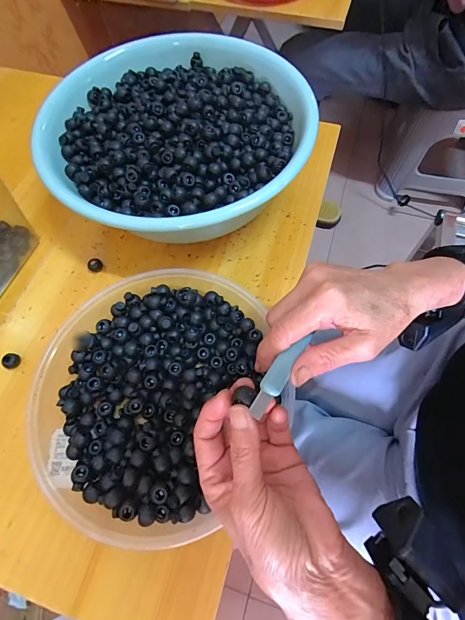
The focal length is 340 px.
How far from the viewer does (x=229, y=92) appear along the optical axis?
1.286 feet

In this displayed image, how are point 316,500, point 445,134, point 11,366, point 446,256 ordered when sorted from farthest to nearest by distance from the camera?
1. point 445,134
2. point 11,366
3. point 446,256
4. point 316,500

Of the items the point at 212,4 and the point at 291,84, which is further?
the point at 212,4

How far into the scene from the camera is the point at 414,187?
3.189ft

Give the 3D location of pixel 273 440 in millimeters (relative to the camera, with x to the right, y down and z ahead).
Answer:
(30, 93, 253)

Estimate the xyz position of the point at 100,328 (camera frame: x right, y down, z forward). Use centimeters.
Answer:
(-13.3, 1.8, 35.8)

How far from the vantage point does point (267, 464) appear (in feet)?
0.802

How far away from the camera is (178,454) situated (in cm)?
30.7

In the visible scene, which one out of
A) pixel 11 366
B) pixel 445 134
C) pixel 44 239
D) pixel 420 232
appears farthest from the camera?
pixel 420 232

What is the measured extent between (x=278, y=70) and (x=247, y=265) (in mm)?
242

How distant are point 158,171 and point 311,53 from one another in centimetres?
67.7

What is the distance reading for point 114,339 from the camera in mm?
354

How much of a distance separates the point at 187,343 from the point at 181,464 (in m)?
0.109

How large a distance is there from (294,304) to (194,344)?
140 mm

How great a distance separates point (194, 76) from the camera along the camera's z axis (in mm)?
415

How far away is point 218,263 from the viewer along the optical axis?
0.402 meters

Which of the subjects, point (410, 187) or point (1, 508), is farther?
point (410, 187)

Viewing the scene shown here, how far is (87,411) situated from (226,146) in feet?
0.987

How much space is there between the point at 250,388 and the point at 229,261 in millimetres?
209

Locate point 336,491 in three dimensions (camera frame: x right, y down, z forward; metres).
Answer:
(0.120, 0.207, 0.405)

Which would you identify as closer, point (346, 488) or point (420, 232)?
point (346, 488)

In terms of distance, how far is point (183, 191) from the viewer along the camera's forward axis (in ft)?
1.132

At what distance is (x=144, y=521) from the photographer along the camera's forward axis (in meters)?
0.285
